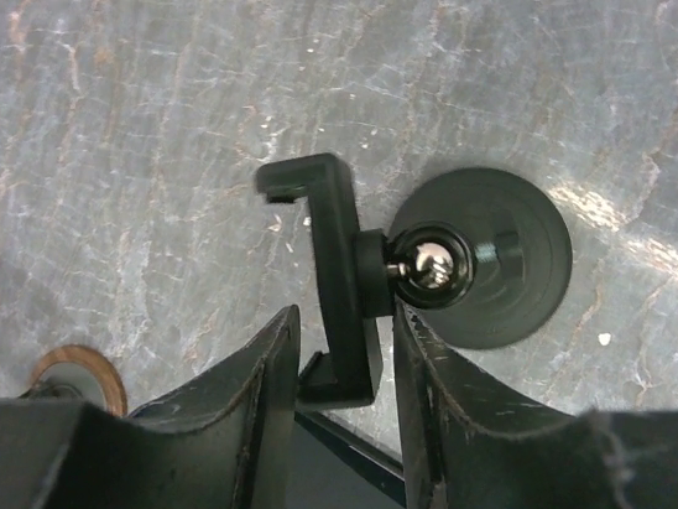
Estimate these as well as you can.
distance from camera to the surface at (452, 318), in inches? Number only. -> 12.0
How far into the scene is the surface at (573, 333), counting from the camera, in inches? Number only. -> 11.6
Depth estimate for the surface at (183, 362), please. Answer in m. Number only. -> 0.370
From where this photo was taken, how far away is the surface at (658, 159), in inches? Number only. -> 10.9
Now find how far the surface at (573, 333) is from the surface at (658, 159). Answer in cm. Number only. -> 11.5
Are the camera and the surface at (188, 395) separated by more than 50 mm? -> Yep
